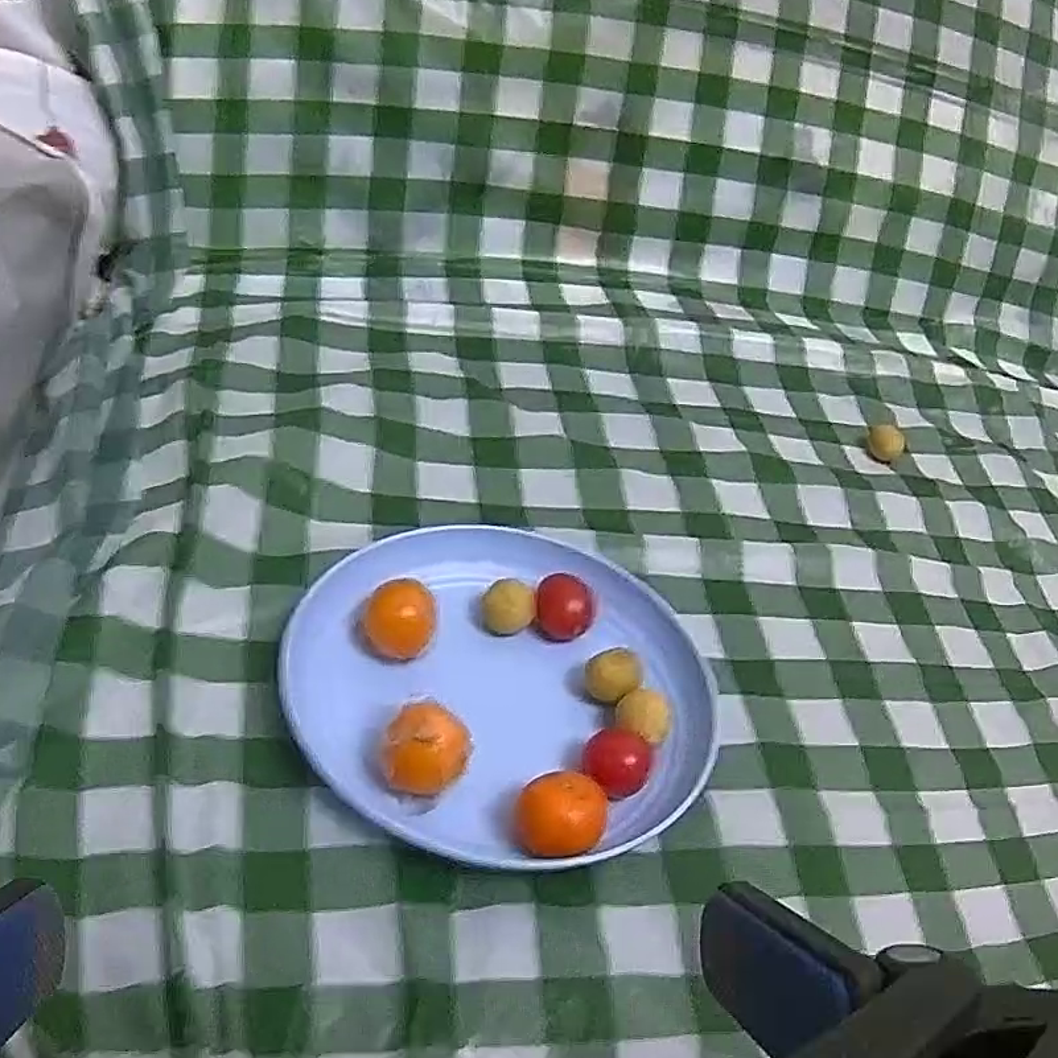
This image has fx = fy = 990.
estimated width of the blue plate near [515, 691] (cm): 20
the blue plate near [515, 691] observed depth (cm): 45
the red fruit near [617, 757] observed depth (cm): 41
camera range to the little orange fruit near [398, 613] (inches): 17
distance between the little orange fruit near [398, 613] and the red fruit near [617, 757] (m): 0.12
